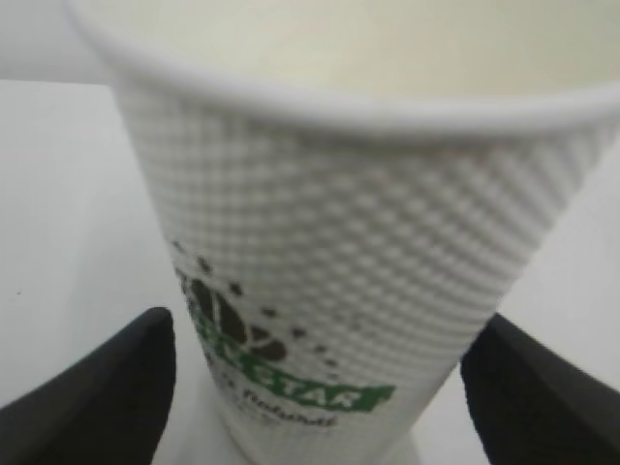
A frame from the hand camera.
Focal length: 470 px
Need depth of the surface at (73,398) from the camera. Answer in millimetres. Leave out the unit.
73
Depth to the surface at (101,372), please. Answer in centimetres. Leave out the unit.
8.0
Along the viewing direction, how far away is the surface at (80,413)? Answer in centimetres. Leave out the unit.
7.1
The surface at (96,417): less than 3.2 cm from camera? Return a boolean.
false
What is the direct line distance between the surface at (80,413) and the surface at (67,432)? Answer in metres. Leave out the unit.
0.004
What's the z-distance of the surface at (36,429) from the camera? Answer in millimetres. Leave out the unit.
66
